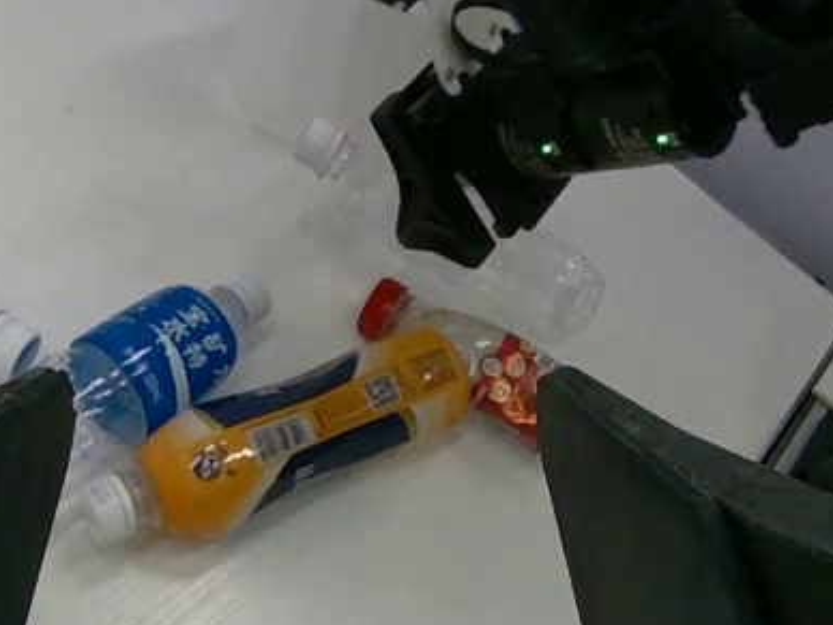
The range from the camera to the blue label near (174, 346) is 42.5 centimetres.
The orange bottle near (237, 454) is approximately 5.4 centimetres in width.
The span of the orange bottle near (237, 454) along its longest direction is 21.5 centimetres.
